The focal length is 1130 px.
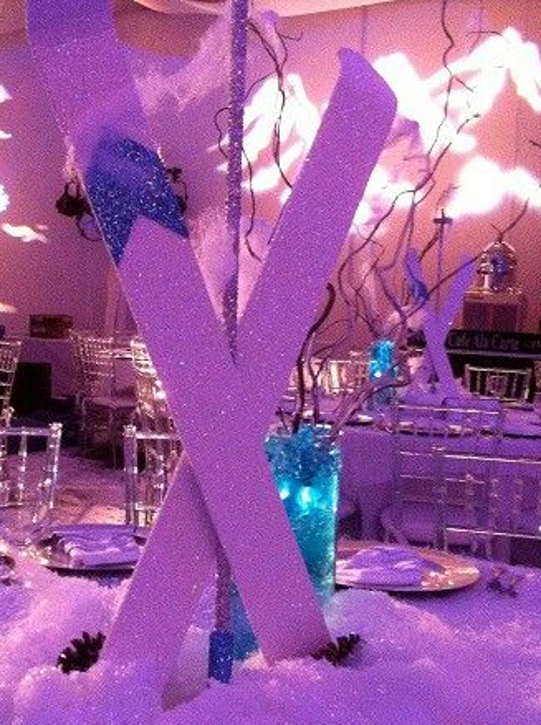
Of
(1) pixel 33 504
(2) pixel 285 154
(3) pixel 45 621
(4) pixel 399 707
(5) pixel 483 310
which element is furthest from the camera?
(2) pixel 285 154

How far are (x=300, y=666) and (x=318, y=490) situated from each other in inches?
10.0

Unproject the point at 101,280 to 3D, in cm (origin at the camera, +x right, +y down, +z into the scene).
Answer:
(-152, -74, 1023)

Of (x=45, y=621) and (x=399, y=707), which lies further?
(x=45, y=621)

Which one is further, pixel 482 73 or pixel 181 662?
pixel 482 73

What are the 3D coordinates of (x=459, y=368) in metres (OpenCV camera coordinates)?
(1.27, 0.04, 7.61)

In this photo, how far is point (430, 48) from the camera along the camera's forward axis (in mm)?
9055

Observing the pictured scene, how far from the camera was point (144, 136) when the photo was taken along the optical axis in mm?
983

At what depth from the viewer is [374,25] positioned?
9.24 metres

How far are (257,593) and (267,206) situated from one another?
839 centimetres

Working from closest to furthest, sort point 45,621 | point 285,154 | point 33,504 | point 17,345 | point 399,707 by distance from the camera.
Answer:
point 399,707
point 45,621
point 33,504
point 17,345
point 285,154

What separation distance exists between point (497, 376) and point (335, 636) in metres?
5.43

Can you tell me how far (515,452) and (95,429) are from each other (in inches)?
173

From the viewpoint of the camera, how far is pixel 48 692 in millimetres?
867

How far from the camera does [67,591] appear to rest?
123cm

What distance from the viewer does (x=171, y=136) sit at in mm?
9922

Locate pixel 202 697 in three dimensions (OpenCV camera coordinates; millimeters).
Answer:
(-53, 264, 878)

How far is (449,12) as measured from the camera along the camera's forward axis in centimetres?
881

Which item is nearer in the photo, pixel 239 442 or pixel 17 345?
pixel 239 442

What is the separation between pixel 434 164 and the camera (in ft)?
3.98

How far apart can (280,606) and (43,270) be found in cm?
977

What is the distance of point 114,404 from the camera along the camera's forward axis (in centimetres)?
672

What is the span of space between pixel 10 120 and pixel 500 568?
9.74m
